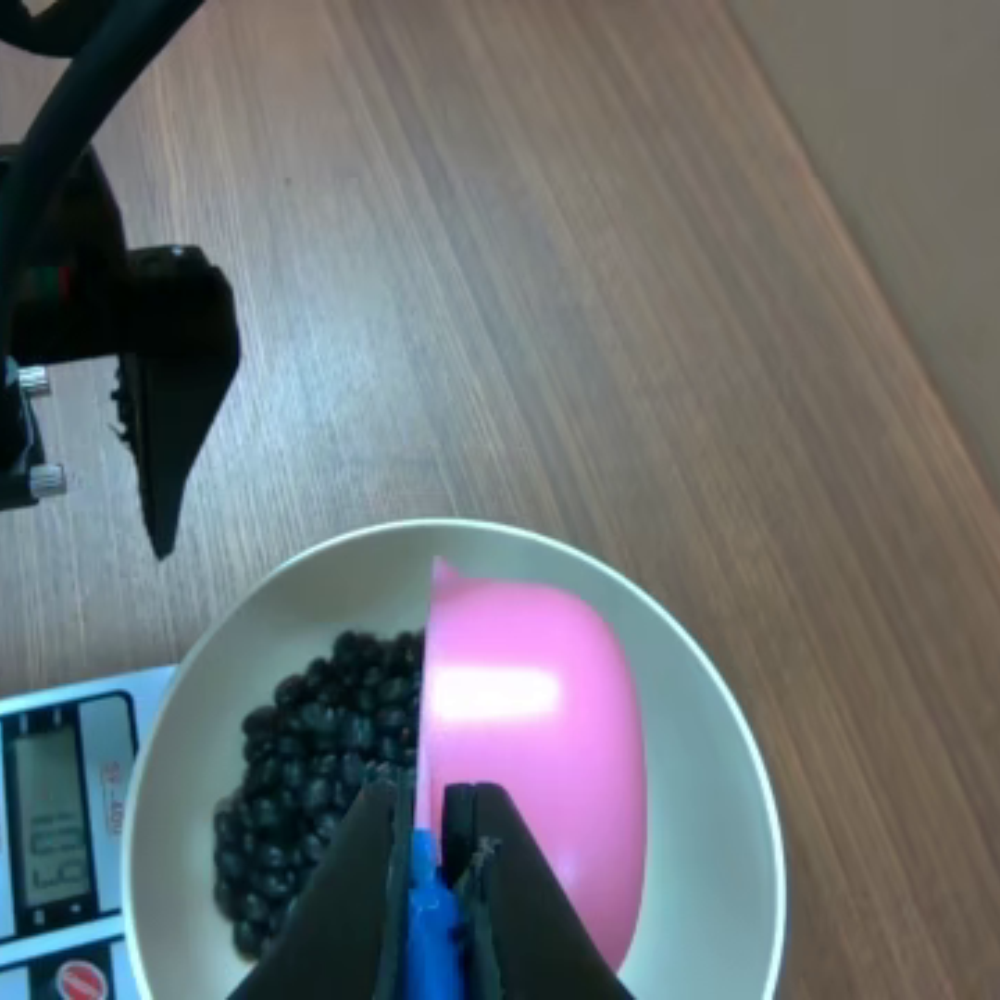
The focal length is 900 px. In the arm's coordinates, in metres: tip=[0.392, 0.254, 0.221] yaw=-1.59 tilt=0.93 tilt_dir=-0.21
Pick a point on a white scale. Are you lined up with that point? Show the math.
White scale: pixel (37, 751)
Spot straight below the gripper: (261, 918)
Gap right in the picture ≈ -0.076 m
Gap up in the picture ≈ 0.046 m
Picture right, in the arm's axes = (cos(yaw), sin(yaw)) = (cos(-1.59), sin(-1.59)) = (-0.019, -1.000)
Picture up, in the arm's axes = (-sin(yaw), cos(yaw)) = (1.000, -0.019)
Move = gap right × picture right + gap up × picture up = -0.076 × (-0.019, -1.000) + 0.046 × (1.000, -0.019) = (0.047, 0.075) m
New position = tip + move = (0.392, 0.254) + (0.047, 0.075) = (0.439, 0.329) m
Distance to move = √(0.047² + 0.075²) = 0.089 m
Lined up (within 0.02 m)? 0.089 ≥ 0.02, so no
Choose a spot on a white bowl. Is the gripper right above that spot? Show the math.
White bowl: pixel (351, 584)
Spot straight below the gripper: (261, 918)
Gap right in the picture ≈ 0.011 m
Gap up in the picture ≈ 0.086 m
Picture right, in the arm's axes = (cos(yaw), sin(yaw)) = (cos(-1.59), sin(-1.59)) = (-0.019, -1.000)
Picture up, in the arm's axes = (-sin(yaw), cos(yaw)) = (1.000, -0.019)
Move = gap right × picture right + gap up × picture up = 0.011 × (-0.019, -1.000) + 0.086 × (1.000, -0.019) = (0.086, -0.013) m
New position = tip + move = (0.392, 0.254) + (0.086, -0.013) = (0.478, 0.241) m
Distance to move = √(0.086² + (-0.013)²) = 0.087 m
Lined up (within 0.02 m)? 0.087 ≥ 0.02, so no
